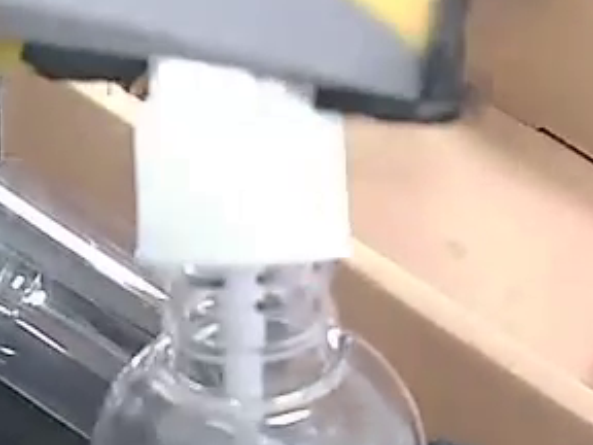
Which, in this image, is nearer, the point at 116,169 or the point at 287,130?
the point at 287,130

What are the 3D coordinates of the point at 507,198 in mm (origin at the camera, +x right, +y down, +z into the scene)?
(65, -7, 291)

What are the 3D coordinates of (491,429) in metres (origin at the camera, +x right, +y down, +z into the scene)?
(0.041, 0.044, 0.196)

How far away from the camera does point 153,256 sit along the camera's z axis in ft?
0.317

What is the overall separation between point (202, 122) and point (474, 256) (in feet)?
0.626

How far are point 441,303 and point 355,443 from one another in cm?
8.7

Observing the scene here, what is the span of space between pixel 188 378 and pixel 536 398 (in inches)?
4.06

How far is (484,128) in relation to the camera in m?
0.309

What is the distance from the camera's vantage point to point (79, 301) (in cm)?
19.6

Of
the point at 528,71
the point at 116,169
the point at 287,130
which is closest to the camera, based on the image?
the point at 287,130

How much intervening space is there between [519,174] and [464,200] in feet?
0.086

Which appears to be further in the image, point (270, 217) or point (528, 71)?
point (528, 71)

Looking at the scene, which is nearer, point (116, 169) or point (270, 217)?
point (270, 217)

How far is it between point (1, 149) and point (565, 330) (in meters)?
0.159

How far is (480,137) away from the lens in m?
0.307

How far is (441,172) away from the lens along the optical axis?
11.45 inches

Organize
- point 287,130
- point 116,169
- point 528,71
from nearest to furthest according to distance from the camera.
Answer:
point 287,130 < point 116,169 < point 528,71

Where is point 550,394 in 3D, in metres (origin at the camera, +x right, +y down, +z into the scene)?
(0.050, 0.034, 0.184)

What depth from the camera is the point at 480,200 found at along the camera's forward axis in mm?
288

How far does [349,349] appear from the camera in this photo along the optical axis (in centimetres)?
11.2

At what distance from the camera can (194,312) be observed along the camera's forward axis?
0.100 meters

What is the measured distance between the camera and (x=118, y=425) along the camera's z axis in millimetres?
111

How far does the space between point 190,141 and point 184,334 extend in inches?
0.88
